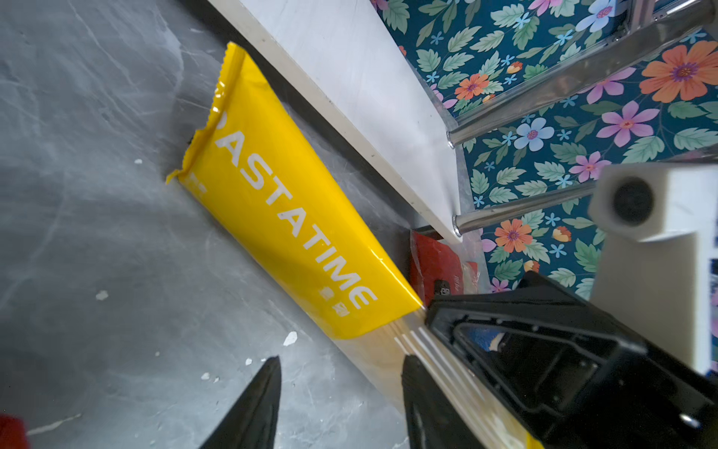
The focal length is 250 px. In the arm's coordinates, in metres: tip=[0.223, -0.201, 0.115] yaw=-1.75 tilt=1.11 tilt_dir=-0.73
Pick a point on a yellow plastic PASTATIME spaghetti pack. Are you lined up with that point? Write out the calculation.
Yellow plastic PASTATIME spaghetti pack: at (252, 172)
Going straight down, the gripper lands at: (220, 360)
Offset right in the image ≈ -0.029 m (measured in the arm's xy plane; from this camera angle, the point appears right of the landing spot)
Offset up in the image ≈ 0.088 m
Image right, in the arm's axes = (cos(yaw), sin(yaw)) = (cos(-1.75), sin(-1.75)) = (-0.178, -0.984)
Image up, in the arm's axes = (-sin(yaw), cos(yaw)) = (0.984, -0.178)
Move = offset right × image right + offset up × image up = -0.029 × (-0.178, -0.984) + 0.088 × (0.984, -0.178) = (0.092, 0.013) m
New position = tip + move = (0.223, -0.201) + (0.092, 0.013) = (0.315, -0.188) m
Length of the move = √(0.092² + 0.013²) = 0.093 m
Lined up (within 0.02 m)? 0.093 ≥ 0.02, so no
